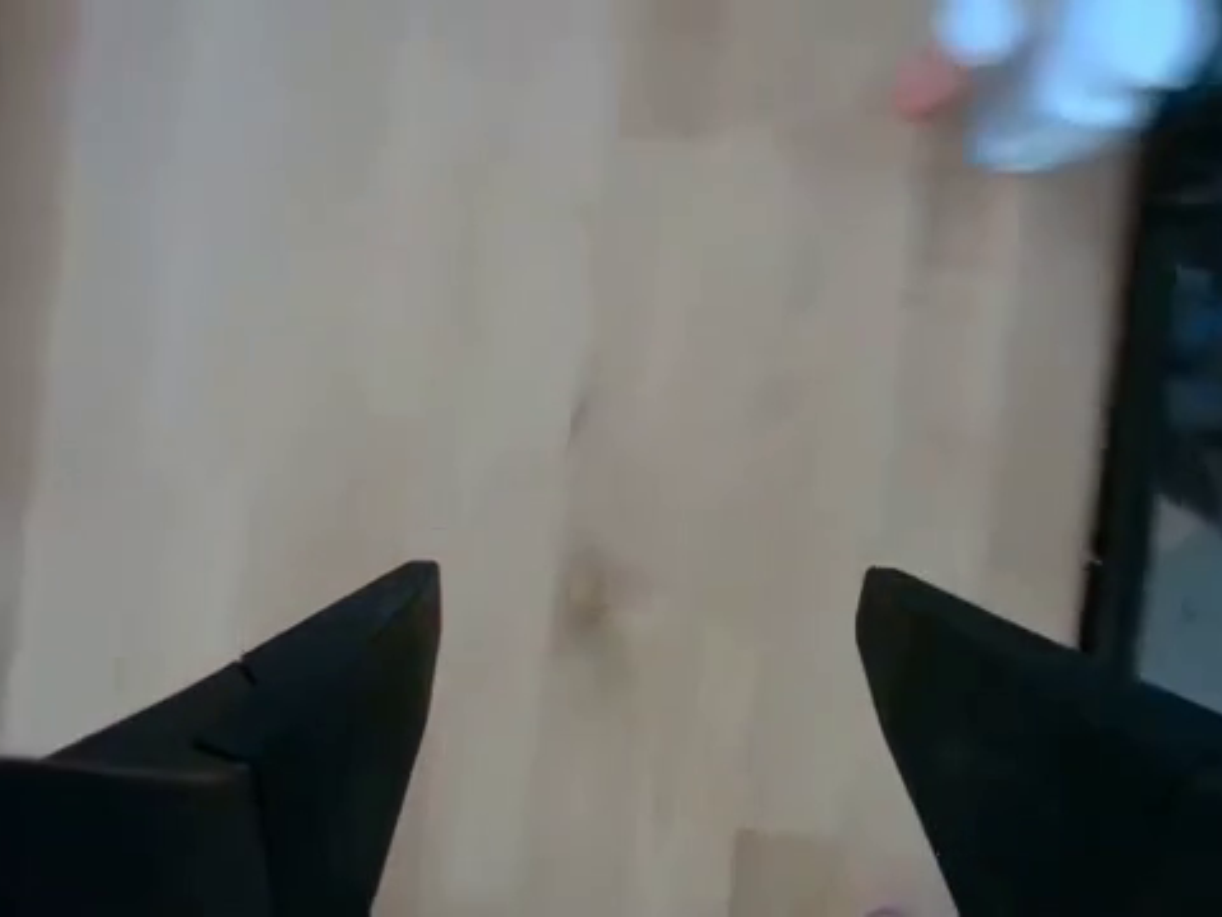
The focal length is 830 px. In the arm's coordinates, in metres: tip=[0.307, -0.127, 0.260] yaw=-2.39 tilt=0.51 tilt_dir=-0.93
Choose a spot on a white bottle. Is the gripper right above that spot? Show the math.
White bottle: at (1075, 62)
Spot straight below the gripper: (567, 604)
Gap right in the image: about 0.182 m
Gap up in the image: about 0.193 m
Image right, in the arm's axes = (cos(yaw), sin(yaw)) = (cos(-2.39), sin(-2.39)) = (-0.731, -0.683)
Image up, in the arm's axes = (-sin(yaw), cos(yaw)) = (0.683, -0.731)
Move = gap right * image right + gap up * image up = 0.182 * (-0.731, -0.683) + 0.193 * (0.683, -0.731) = (-0.001, -0.265) m
New position = tip + move = (0.307, -0.127) + (-0.001, -0.265) = (0.306, -0.392) m
Distance to move = sqrt((-0.001)^2 + (-0.265)^2) = 0.265 m
Lined up (within 0.02 m)? 0.265 >= 0.02, so no
